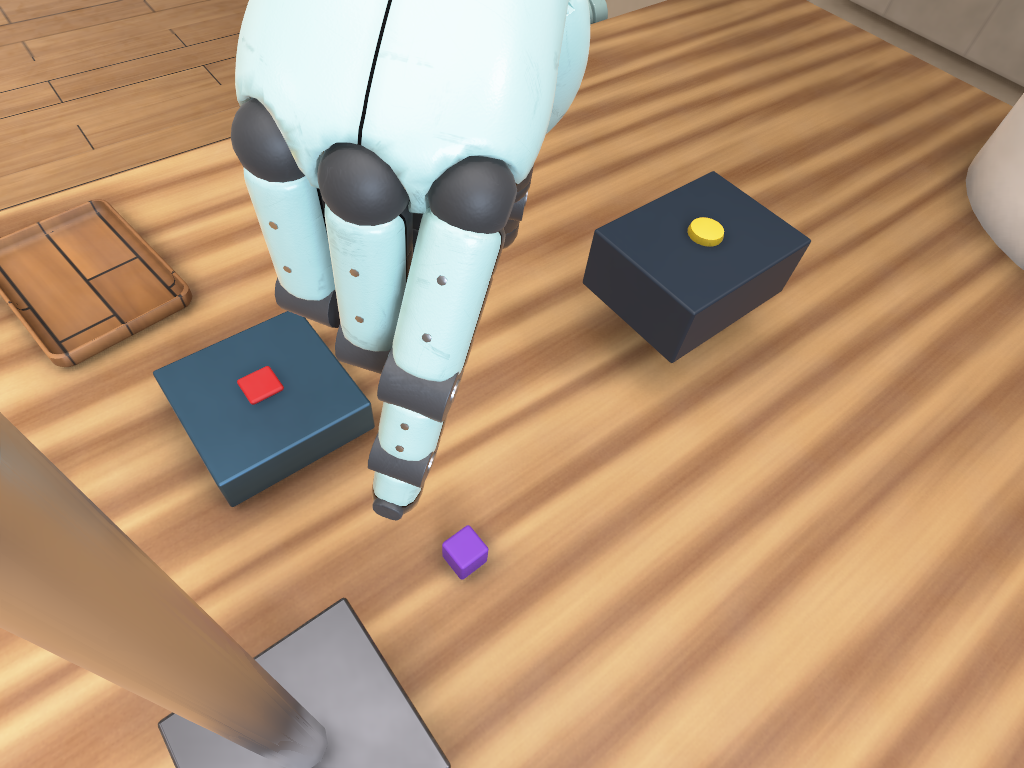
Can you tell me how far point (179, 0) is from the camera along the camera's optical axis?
7.269ft

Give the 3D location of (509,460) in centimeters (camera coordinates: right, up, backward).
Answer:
(-0.2, -5.0, -42.3)

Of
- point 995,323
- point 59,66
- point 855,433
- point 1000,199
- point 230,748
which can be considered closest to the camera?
point 230,748

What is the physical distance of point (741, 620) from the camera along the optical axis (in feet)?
1.225

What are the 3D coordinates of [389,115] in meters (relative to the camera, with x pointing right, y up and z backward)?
(-0.022, 0.047, -0.113)

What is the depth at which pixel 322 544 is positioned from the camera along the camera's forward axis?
0.380 m

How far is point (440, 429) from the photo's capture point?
155mm

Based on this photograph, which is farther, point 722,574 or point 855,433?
point 855,433

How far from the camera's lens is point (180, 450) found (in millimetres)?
408

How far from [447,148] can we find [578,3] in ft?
0.185

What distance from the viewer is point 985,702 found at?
358mm

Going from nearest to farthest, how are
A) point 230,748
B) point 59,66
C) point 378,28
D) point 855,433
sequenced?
point 378,28
point 230,748
point 855,433
point 59,66

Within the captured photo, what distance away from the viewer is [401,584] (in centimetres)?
37.0

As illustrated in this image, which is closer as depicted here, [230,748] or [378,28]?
[378,28]

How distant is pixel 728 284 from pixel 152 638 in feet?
1.195

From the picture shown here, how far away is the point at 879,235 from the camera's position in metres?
0.592

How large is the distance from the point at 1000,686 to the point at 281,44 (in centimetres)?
46.5

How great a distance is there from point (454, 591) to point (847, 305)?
0.398 metres

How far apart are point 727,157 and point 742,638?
473 mm

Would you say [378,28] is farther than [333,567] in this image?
No

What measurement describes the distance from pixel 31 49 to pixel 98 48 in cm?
18.8

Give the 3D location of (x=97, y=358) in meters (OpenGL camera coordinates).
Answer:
(-0.286, 0.018, -0.444)

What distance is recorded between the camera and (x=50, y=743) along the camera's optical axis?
0.311 meters
